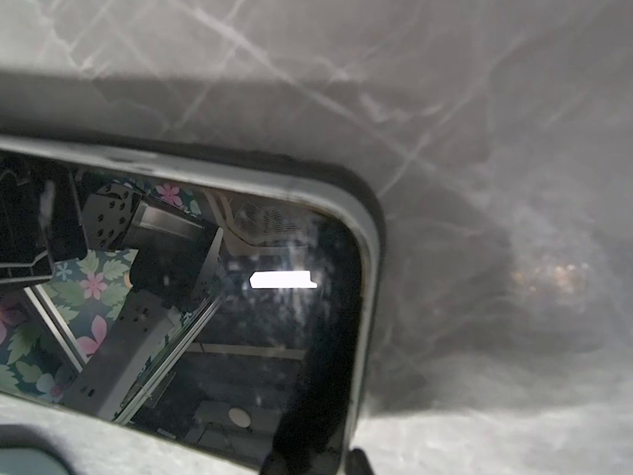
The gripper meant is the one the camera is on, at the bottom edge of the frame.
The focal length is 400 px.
For a student exercise: find the displacement, in the gripper frame, from the fingertips to the phone at <148, 286>. In cm, please. Reply in plain English.
3.7 centimetres to the left, 3.6 centimetres up and 1.9 centimetres forward, relative to the hand.
